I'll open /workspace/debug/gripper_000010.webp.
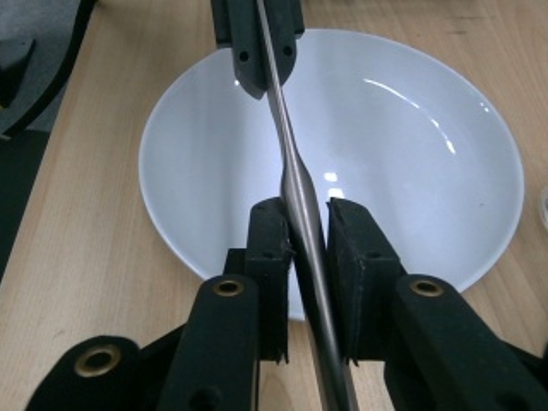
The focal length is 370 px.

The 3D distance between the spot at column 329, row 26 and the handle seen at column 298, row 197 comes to 25 centimeters.
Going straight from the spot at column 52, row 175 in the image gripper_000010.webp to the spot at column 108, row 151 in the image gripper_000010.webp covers 3 centimeters.
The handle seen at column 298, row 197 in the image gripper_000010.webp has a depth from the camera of 9 centimeters.
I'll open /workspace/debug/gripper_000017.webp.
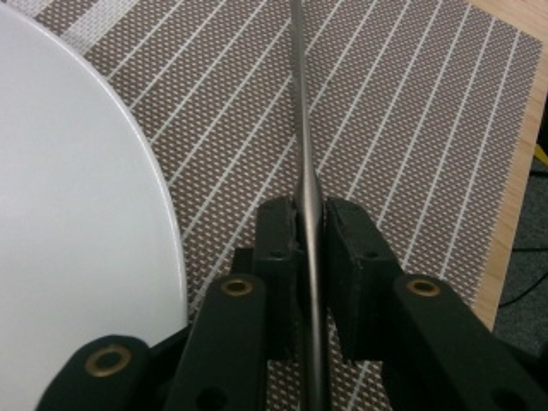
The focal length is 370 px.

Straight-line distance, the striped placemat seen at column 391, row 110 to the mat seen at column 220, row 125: 6 centimeters.
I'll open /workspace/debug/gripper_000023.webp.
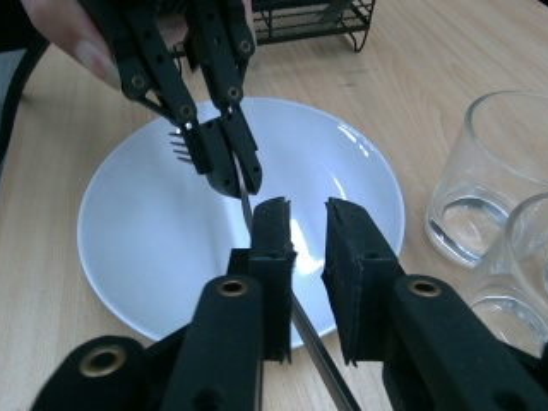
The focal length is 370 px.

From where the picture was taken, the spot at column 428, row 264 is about 23 centimeters away.
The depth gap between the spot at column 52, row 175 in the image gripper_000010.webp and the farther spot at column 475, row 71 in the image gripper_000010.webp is 5 centimeters.
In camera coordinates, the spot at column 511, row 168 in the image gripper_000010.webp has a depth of 19 centimeters.
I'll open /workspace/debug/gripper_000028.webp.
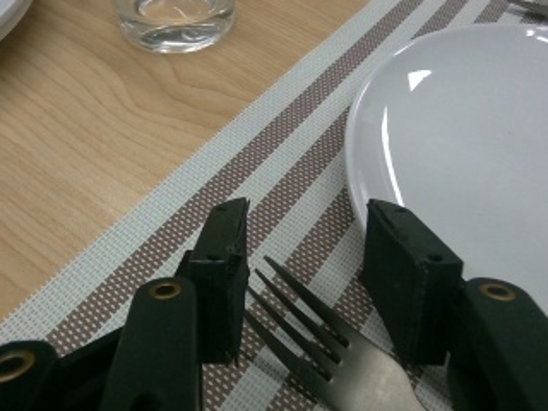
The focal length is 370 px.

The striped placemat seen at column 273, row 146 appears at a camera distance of 16 centimeters.
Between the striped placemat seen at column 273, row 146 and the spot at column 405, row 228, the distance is 9 centimeters.
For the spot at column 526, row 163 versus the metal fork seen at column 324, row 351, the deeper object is the spot at column 526, row 163.
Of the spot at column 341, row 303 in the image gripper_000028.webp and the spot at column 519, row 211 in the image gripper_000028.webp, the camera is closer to the spot at column 341, row 303 in the image gripper_000028.webp.
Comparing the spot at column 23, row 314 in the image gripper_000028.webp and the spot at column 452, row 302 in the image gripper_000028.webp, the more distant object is the spot at column 23, row 314 in the image gripper_000028.webp.
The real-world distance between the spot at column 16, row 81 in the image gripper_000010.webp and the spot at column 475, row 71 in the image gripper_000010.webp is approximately 140 centimeters.
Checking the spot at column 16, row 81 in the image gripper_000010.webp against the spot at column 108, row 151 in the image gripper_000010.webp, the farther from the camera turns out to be the spot at column 16, row 81 in the image gripper_000010.webp.
